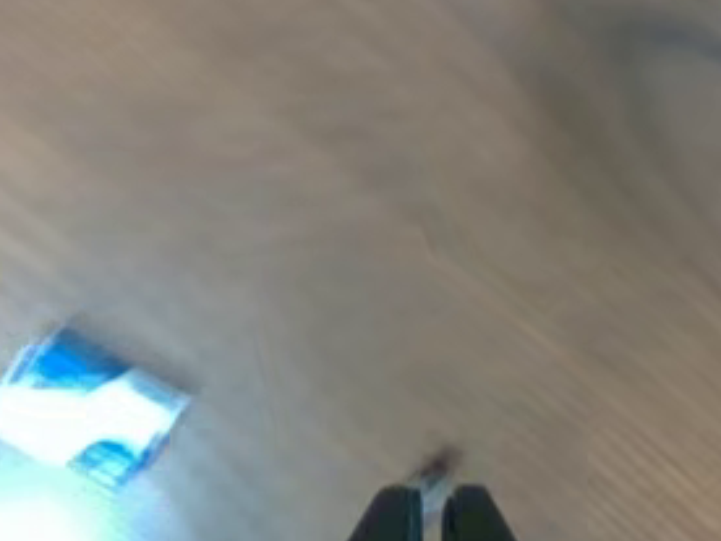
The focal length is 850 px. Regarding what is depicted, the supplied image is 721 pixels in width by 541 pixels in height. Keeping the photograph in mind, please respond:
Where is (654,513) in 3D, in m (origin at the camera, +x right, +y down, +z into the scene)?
(0.115, 0.094, 0.326)

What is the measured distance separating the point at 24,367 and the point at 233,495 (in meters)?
0.09

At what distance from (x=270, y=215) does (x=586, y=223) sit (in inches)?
4.76

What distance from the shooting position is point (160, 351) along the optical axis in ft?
1.03

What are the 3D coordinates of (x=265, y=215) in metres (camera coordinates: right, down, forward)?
(-0.034, -0.021, 0.316)

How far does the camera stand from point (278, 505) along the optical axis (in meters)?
0.32

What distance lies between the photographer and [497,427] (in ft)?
1.06

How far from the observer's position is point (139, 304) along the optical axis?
0.31 meters

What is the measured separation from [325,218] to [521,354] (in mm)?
90

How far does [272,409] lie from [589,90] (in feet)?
0.56

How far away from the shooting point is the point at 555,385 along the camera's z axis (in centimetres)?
32.3

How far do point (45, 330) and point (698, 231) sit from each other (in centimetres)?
24.9

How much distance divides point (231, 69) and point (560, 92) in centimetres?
12.6

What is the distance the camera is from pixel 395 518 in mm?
85

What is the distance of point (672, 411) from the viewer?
32.6 centimetres

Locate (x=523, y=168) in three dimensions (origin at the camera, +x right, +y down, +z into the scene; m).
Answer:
(0.063, -0.039, 0.323)

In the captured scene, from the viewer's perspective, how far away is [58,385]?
29.9 centimetres

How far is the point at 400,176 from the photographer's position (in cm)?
32.0
